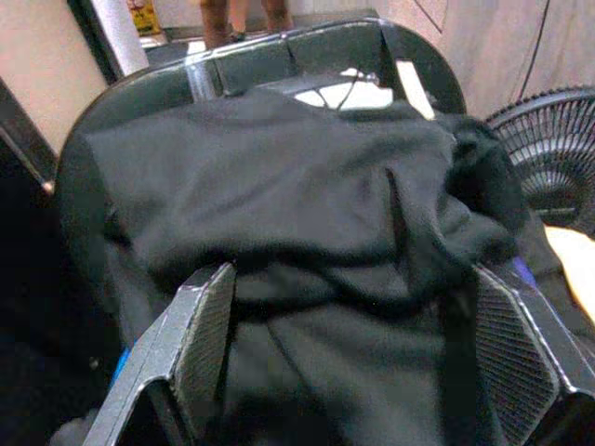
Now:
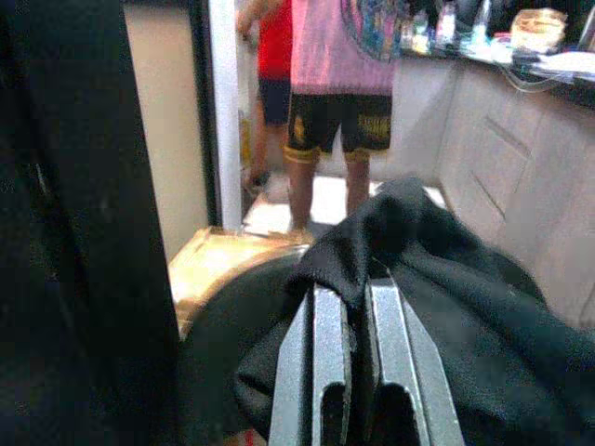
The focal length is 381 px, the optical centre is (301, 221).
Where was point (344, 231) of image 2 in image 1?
on the gripper
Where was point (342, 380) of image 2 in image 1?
moved
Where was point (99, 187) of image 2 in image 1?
out of view
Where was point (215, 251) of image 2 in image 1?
hidden
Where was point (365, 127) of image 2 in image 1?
out of view
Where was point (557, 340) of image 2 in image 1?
on the gripper
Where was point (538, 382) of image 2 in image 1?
on the gripper
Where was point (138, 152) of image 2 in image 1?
out of view
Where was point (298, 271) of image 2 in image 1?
on the gripper
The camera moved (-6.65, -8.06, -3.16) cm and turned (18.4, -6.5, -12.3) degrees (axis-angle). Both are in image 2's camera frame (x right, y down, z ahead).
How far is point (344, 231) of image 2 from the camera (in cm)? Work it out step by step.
Match in image 1: it moves with the camera, so can't triangulate
Depth by eye ≈ 10.6 cm
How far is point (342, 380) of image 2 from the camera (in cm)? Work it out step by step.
Match in image 1: it moved, so can't triangulate
Depth by eye ≈ 6.7 cm
